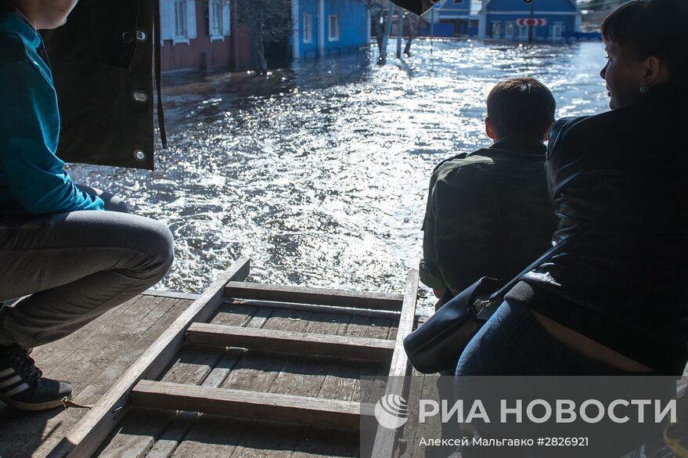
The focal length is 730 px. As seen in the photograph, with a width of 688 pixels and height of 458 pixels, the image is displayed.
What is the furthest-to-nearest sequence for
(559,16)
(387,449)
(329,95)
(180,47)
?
(559,16), (180,47), (329,95), (387,449)

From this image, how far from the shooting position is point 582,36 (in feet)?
189

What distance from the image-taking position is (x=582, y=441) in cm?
252

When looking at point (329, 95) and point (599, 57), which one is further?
point (599, 57)

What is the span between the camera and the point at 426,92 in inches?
839

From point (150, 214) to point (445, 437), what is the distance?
19.9ft

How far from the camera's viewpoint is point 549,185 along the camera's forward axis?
2.38 meters

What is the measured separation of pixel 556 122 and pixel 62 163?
1909 mm

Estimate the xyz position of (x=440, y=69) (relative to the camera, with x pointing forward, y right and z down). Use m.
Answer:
(29.88, 4.00, -6.64)

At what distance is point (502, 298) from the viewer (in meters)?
2.44

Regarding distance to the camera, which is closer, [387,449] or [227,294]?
[387,449]

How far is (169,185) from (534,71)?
21253 mm

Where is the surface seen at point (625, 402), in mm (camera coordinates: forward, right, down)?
(2276, 873, 536)

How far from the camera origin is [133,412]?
3292 mm

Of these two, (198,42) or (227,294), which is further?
(198,42)

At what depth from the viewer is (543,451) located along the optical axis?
2566 millimetres

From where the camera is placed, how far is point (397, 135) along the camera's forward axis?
1384 cm

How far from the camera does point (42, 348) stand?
3.88 meters

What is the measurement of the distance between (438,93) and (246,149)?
10272 mm

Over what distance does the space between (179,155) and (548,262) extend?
33.3ft

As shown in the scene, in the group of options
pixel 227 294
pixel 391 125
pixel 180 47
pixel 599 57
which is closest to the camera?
pixel 227 294

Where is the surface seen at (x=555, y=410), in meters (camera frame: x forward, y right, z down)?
(2.35, 0.67, 0.58)

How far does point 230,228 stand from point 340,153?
4.34 meters
